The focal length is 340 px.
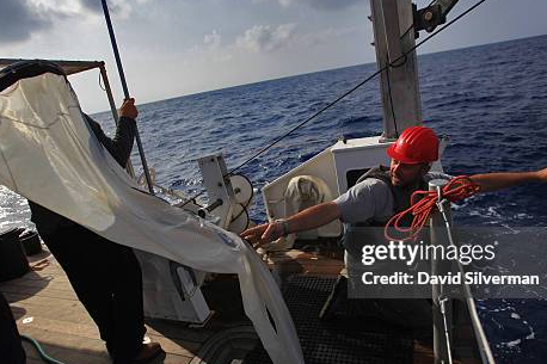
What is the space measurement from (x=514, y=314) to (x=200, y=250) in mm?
5417

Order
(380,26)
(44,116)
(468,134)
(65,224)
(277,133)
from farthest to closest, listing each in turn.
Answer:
(277,133) → (468,134) → (380,26) → (65,224) → (44,116)

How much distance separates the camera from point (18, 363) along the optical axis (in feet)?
7.33

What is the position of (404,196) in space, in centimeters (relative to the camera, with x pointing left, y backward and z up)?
(-103, -268, -11)

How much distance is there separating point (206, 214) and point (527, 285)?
19.0ft

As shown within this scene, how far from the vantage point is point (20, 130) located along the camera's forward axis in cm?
195

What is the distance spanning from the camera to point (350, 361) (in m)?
2.91

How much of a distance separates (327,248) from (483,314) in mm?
2675

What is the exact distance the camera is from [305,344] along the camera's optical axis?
3.19m

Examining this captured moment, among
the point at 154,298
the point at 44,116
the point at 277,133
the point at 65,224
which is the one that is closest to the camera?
the point at 44,116

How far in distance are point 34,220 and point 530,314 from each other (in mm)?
6359

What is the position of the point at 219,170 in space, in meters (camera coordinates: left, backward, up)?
(0.70, -4.48, 0.16)

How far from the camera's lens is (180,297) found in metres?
3.58

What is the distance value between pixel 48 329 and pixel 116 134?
2804mm

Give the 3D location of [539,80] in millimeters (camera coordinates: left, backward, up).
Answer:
(-18903, -23846, 7208)

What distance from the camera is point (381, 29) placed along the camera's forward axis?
4.60 metres

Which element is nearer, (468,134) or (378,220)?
(378,220)

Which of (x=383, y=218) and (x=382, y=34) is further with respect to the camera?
(x=382, y=34)

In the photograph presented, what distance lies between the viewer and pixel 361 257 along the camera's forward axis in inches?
118

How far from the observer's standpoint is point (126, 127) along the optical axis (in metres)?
2.97

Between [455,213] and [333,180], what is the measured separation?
4712 mm

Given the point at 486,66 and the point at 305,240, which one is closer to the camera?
the point at 305,240

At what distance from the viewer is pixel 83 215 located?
1.80 meters
